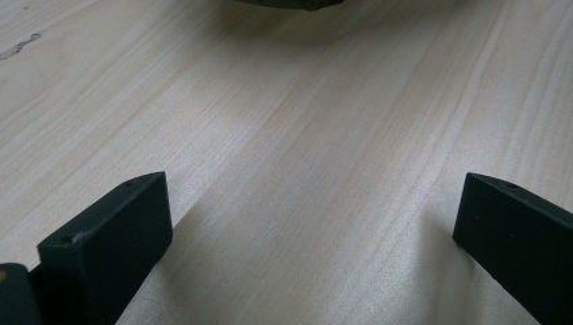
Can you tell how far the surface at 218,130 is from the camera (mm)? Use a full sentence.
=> The distance from the camera to the surface at 218,130 is 116 millimetres.
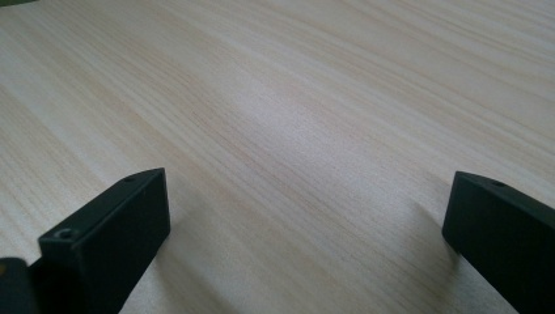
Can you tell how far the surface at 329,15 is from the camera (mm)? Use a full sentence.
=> The distance from the camera to the surface at 329,15 is 148 millimetres.
